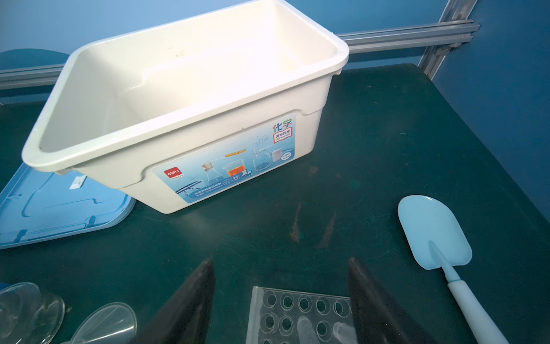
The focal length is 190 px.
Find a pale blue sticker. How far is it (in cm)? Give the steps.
Location: (210, 170)
Opposite edges: (169, 186), (295, 137)
Span in pixels = √((295 - 169)² + (186 - 137)²) = 135 px
Physical span ≈ 18.1 cm
Depth = focal length × physical span / span in pixels = 190 × 18.1 / 135 = 25.5 cm
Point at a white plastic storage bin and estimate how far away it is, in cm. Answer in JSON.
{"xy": [228, 73], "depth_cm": 37.8}
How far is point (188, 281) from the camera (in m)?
0.076
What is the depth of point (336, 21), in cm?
42.0
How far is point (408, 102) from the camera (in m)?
0.409
